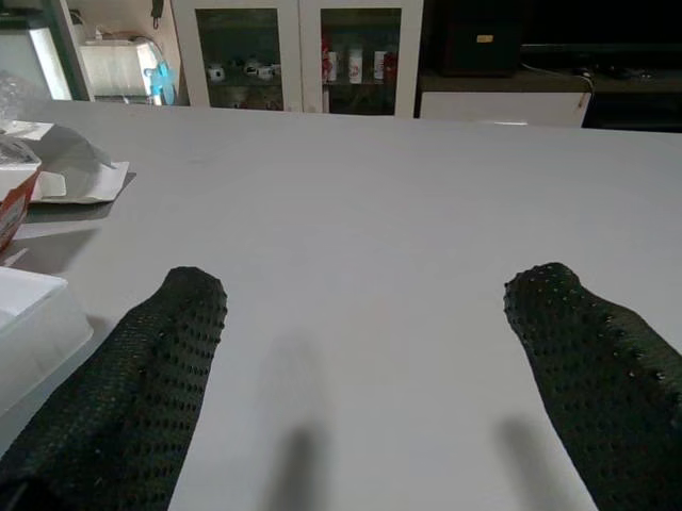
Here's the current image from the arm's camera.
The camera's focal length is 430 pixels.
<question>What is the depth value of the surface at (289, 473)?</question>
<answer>15.7 cm</answer>
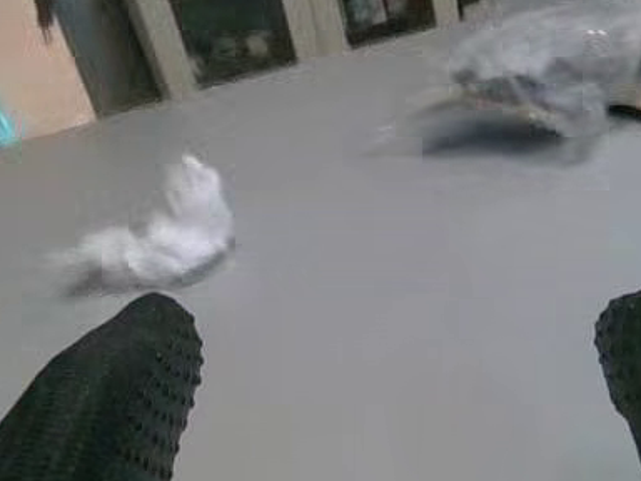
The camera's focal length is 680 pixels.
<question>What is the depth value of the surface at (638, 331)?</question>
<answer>9.1 cm</answer>
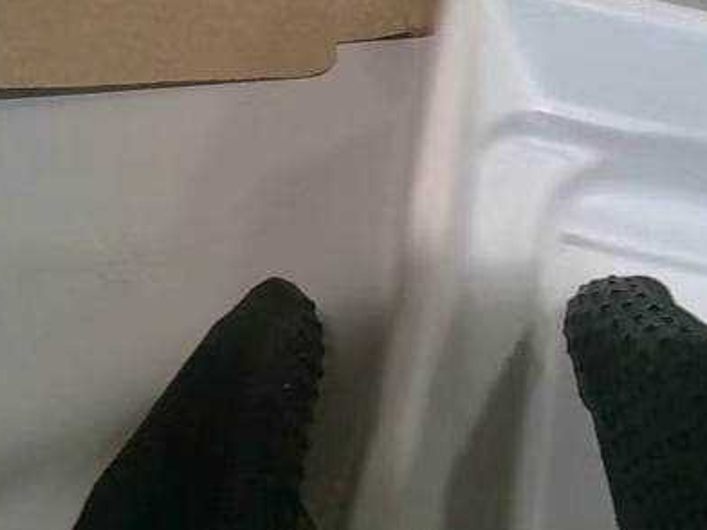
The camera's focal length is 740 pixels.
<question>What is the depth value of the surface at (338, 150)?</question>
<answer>13.8 cm</answer>
